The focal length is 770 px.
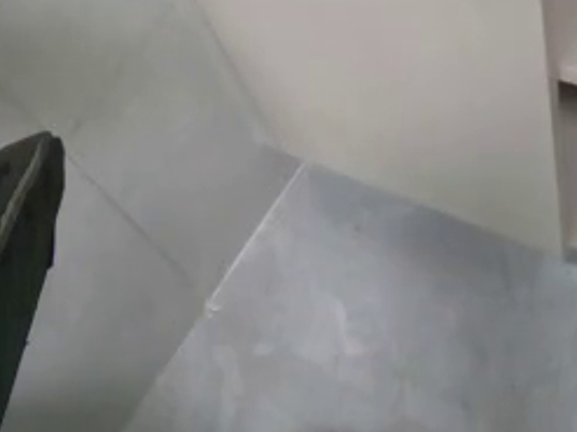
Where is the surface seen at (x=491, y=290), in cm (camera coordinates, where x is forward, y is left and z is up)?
(95.1, -25.4, -9.3)

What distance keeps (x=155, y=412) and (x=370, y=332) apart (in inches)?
12.60

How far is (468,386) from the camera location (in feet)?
3.006

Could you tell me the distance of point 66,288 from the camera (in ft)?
2.762

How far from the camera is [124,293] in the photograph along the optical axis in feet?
3.004

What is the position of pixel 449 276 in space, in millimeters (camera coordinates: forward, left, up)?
(980, -207, -78)

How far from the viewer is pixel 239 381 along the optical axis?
3.400 feet

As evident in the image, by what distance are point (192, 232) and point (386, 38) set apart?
45.1 centimetres

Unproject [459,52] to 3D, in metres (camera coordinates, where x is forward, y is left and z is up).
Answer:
(0.546, -0.124, 0.119)

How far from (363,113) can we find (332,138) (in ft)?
0.329

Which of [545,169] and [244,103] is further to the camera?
[244,103]

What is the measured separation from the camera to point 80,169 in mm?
788

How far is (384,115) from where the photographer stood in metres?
0.696

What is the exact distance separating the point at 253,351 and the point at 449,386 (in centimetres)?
27.2

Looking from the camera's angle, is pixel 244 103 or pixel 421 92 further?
pixel 244 103

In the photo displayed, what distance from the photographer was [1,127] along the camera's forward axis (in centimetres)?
70.1

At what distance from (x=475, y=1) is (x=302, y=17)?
0.193 m

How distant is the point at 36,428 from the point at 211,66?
464 millimetres

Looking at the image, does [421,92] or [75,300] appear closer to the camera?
[421,92]

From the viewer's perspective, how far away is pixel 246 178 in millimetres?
1000

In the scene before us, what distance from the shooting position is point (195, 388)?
1056mm
